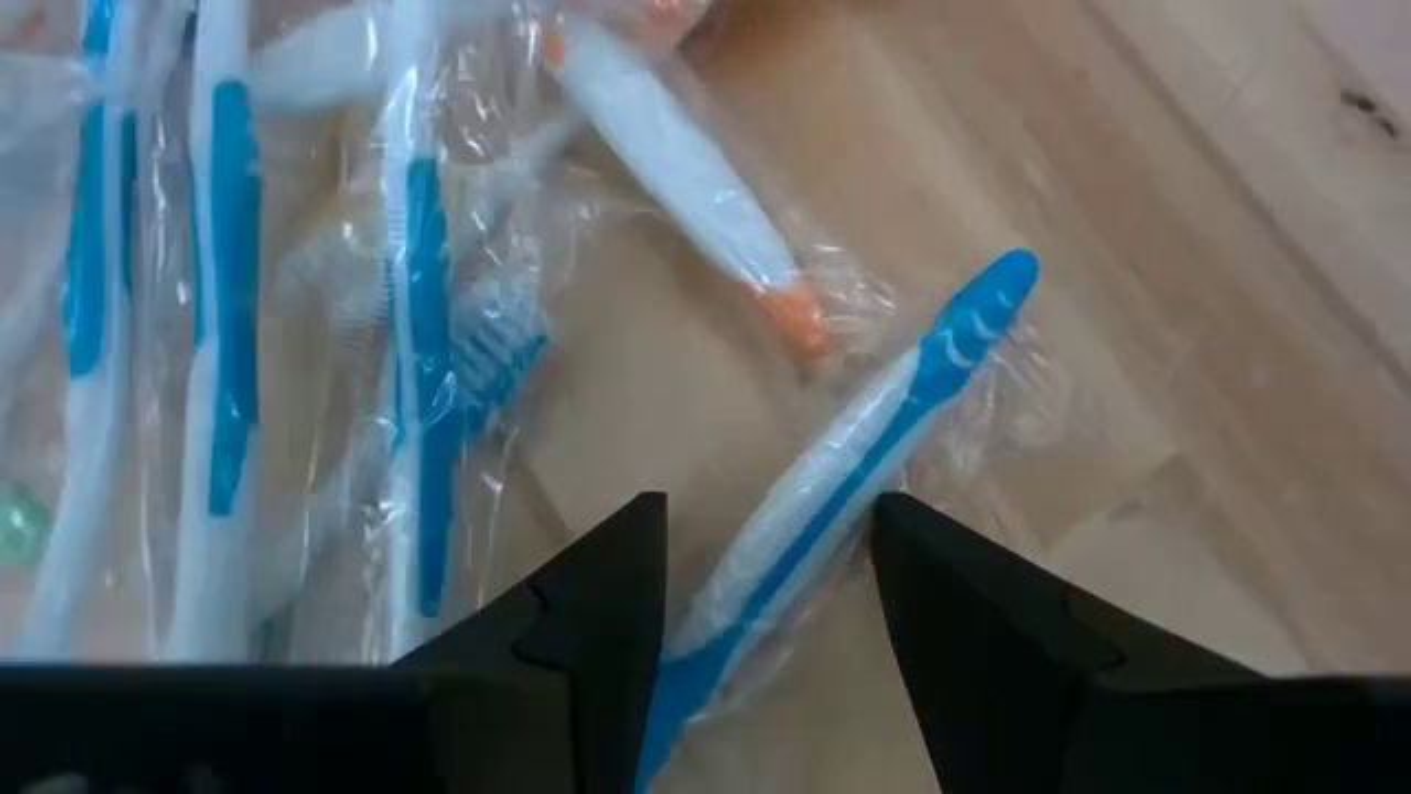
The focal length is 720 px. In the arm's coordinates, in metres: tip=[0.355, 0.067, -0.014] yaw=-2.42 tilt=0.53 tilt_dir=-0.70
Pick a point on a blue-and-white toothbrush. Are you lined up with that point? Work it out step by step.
Blue-and-white toothbrush: at (871, 473)
Going straight down, the gripper lands at: (775, 522)
Offset right in the image ≈ 0.014 m
Offset up in the image ≈ 0.007 m
Image right, in the arm's axes = (cos(yaw), sin(yaw)) = (cos(-2.42), sin(-2.42)) = (-0.751, -0.661)
Image up, in the arm's axes = (-sin(yaw), cos(yaw)) = (0.661, -0.751)
Move = offset right × image right + offset up × image up = 0.014 × (-0.751, -0.661) + 0.007 × (0.661, -0.751) = (-0.006, -0.015) m
Target = tip + move = (0.355, 0.067) + (-0.006, -0.015) = (0.349, 0.052) m
Distance to move = √((-0.006)² + (-0.015)²) = 0.016 m
Lined up (within 0.02 m)? 0.016 < 0.02, so yes
